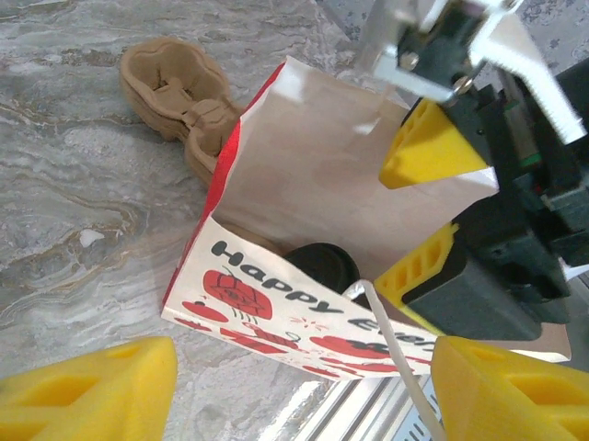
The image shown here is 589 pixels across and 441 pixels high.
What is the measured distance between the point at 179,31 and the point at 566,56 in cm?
59.5

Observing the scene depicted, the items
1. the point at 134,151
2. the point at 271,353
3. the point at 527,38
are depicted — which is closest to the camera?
the point at 527,38

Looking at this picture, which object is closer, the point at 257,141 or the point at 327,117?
the point at 327,117

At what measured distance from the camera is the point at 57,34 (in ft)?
1.452

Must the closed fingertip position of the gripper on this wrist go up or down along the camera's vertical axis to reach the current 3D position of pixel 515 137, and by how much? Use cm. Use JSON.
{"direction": "up", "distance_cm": 6.6}

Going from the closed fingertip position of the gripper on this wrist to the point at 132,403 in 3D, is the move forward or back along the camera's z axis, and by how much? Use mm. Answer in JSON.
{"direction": "back", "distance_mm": 22}

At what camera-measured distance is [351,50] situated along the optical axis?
0.687 meters

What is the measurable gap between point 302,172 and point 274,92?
0.082m

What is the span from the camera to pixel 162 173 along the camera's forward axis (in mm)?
426

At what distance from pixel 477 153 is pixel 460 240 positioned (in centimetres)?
10.0

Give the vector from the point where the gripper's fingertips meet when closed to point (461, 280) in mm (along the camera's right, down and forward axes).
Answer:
(55, -14, 33)

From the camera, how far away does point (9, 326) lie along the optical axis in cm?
30.9

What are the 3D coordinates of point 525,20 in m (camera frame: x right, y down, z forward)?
(0.360, -0.320, 0.569)

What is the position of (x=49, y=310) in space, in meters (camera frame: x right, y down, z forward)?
(-0.228, 0.082, 0.325)

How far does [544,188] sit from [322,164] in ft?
0.570

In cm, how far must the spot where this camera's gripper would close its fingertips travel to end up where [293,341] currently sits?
19.1

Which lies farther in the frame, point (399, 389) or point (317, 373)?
point (399, 389)

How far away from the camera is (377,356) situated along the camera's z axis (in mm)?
246

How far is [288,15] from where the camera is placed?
651 millimetres

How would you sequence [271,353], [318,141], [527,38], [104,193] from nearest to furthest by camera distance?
[527,38] → [318,141] → [271,353] → [104,193]

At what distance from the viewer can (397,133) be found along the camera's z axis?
23.1 cm

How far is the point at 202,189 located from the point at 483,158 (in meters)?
0.321

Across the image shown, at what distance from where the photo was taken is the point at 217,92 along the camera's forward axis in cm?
43.1

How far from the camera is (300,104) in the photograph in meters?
0.230

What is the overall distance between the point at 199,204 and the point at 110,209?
94 mm

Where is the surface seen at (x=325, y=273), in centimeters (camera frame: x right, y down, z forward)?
(2.3, 4.7, 32.2)

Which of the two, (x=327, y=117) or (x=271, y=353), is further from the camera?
(x=271, y=353)
